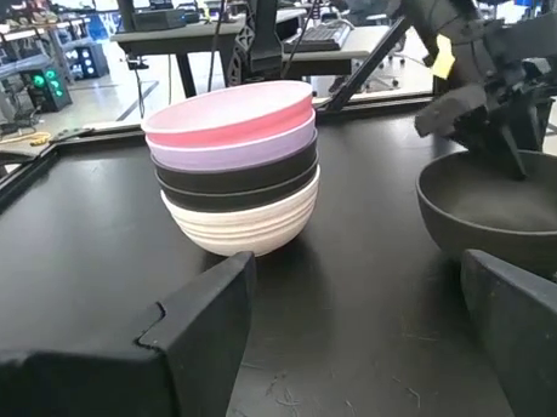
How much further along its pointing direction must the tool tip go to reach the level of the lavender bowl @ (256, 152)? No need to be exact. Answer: 7 in
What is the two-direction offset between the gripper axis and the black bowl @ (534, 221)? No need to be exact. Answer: right: 7 in; down: 3 in
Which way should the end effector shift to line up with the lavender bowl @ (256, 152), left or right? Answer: left
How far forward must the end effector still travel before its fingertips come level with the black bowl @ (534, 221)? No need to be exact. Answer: 9 in
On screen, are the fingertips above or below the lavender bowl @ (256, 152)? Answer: below
